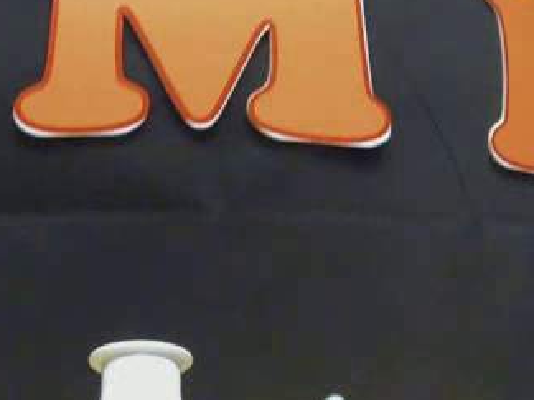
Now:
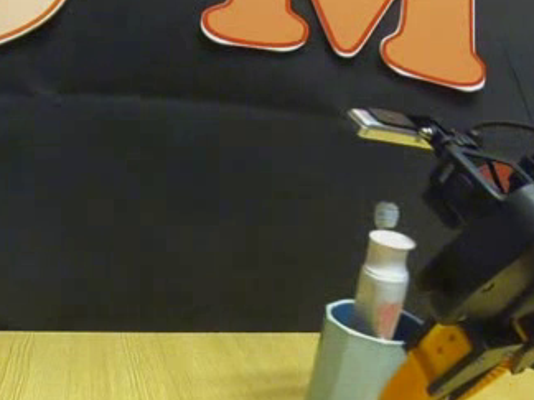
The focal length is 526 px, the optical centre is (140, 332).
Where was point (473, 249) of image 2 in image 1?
moved
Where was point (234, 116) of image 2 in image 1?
[70, 221]
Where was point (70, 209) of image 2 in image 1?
out of view
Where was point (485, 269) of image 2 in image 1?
moved
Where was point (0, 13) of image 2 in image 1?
out of view
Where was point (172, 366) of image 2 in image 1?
out of view
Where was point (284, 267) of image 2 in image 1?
hidden
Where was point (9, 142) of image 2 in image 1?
out of view
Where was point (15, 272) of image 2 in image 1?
out of view
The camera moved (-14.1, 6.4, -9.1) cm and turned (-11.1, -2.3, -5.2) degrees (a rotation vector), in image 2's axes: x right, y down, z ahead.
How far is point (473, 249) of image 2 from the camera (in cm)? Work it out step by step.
Match in image 1: it moved, so can't triangulate
Depth ≈ 21.3 cm
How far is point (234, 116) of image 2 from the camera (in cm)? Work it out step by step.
Match in image 1: (70, 221)
Lens distortion: too large to triangulate
Depth ≈ 55.1 cm
